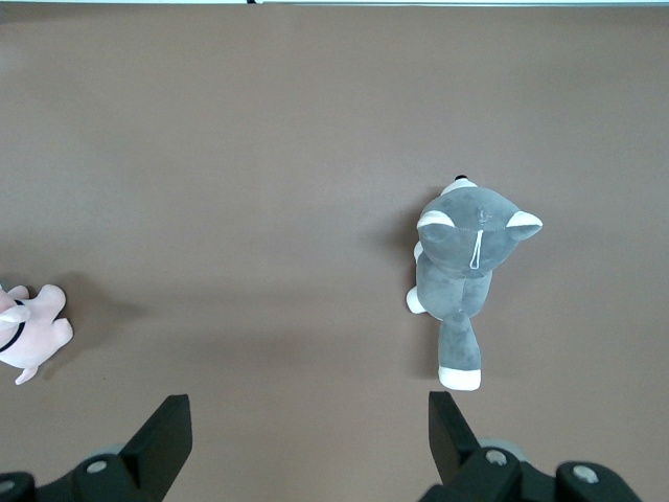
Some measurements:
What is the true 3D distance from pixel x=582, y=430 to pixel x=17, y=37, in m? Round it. Just about 1.06m.
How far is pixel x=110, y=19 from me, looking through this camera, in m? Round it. Approximately 0.61m.
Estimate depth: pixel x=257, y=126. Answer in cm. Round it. About 61cm.
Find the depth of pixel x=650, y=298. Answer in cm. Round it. The camera is 61cm from pixel x=650, y=298.
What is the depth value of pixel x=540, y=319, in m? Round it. Depth: 0.61m.
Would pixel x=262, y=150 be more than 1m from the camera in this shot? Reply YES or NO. NO
